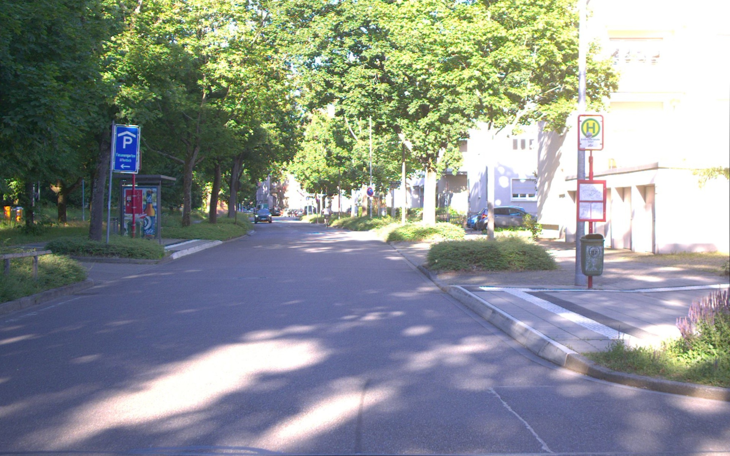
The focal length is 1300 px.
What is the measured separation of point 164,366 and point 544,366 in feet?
11.9

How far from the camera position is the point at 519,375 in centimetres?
1180

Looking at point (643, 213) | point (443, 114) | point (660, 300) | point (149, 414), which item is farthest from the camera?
point (443, 114)

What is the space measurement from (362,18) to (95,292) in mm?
28382

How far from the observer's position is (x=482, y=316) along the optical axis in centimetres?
1816

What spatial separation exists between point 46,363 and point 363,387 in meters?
3.52

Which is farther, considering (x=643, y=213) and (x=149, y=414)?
(x=643, y=213)

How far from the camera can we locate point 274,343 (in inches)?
557

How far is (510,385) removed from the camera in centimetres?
1117

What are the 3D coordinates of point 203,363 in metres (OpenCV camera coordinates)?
(-1.50, 1.31, 12.28)

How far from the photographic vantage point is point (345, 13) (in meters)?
49.7

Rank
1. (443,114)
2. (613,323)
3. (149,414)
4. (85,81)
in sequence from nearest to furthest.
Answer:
1. (149,414)
2. (613,323)
3. (85,81)
4. (443,114)

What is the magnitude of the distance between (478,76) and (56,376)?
19162 millimetres

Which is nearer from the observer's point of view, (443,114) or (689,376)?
(689,376)

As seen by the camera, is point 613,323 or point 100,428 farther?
point 613,323

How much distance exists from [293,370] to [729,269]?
1714 centimetres

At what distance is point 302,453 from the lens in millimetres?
8106

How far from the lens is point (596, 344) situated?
13.0m

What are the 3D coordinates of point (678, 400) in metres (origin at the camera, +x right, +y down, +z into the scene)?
(2.48, 1.38, 10.23)

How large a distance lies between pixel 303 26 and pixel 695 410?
43467mm

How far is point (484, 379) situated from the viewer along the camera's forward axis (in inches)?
451

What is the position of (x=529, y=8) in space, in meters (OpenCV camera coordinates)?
(3.83, -4.90, 29.84)

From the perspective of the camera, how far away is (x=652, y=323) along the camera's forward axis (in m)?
15.4
